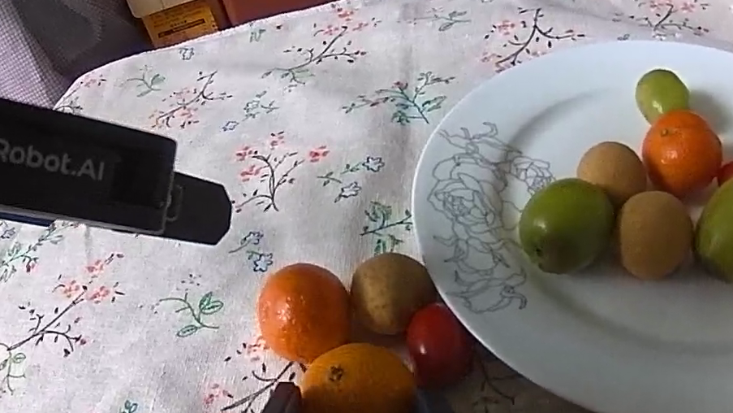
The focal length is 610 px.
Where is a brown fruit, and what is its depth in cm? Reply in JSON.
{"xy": [391, 293], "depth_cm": 19.4}
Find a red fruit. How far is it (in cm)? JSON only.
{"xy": [437, 344], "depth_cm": 18.3}
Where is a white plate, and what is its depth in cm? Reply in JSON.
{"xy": [671, 360], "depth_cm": 16.4}
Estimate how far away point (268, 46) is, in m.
0.374
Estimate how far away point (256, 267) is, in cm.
24.7
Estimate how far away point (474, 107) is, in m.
0.260
